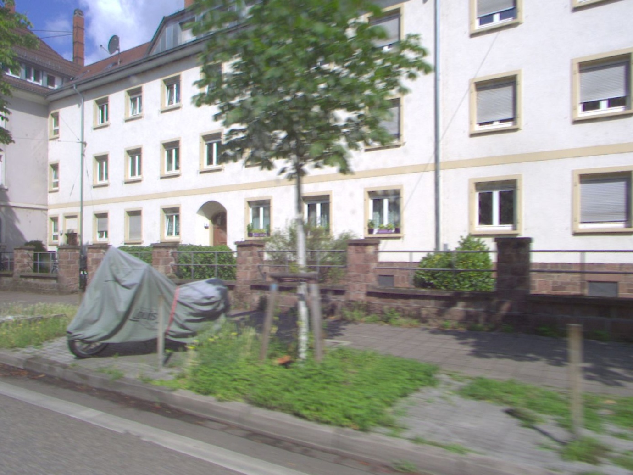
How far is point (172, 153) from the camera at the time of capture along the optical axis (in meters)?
22.1

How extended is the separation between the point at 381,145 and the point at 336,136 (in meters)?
0.85

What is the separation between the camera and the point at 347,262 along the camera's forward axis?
11.0m

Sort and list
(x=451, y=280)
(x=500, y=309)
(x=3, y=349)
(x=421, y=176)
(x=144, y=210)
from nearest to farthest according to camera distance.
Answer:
(x=3, y=349), (x=500, y=309), (x=451, y=280), (x=421, y=176), (x=144, y=210)

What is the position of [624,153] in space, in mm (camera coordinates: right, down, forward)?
(8088, -2102, 11927)

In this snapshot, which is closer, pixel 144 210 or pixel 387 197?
pixel 387 197

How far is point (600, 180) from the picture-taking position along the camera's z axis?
12290 mm

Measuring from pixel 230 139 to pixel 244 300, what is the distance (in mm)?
5781

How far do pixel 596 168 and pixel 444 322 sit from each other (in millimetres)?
7369

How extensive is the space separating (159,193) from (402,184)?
1223cm

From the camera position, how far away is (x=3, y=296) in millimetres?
14604

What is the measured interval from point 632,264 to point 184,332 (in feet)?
37.5

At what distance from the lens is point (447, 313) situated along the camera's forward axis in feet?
26.9

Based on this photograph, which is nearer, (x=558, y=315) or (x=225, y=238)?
(x=558, y=315)

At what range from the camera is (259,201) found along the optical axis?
60.3 ft

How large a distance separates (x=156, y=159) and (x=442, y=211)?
14.2 metres

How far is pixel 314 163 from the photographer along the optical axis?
506 cm

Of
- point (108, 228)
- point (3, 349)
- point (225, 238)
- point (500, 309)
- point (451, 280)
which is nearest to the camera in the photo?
point (3, 349)

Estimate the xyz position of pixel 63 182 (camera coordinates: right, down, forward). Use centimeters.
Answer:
(-1462, -304, 2609)

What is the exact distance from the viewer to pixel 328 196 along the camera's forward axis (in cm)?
1681

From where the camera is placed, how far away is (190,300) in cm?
647

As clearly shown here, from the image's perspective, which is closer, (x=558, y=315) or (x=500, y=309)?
(x=558, y=315)

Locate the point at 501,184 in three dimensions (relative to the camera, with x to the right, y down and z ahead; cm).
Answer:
(557, -152, 1361)
